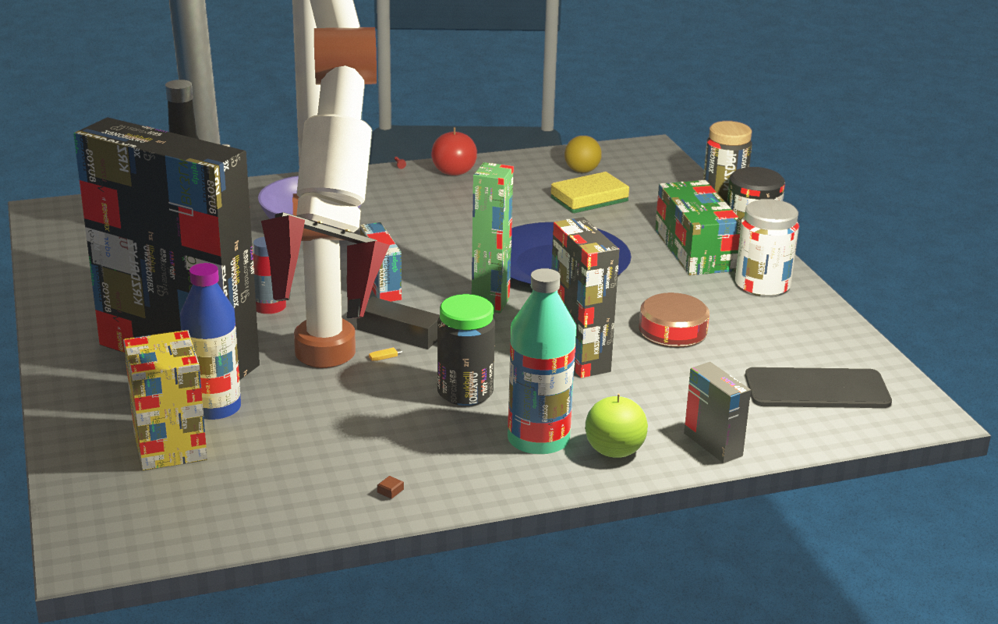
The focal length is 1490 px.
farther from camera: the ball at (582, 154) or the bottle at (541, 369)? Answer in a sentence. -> Measured from the camera, the farther of the ball at (582, 154) and the bottle at (541, 369) is the ball.
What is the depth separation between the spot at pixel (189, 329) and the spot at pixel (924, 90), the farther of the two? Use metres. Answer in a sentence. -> The range offset of the spot at pixel (924, 90) beyond the spot at pixel (189, 329) is 3.52 m.
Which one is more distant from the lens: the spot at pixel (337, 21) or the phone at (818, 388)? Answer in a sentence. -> Between the spot at pixel (337, 21) and the phone at (818, 388), the object deeper in the scene is the phone at (818, 388).
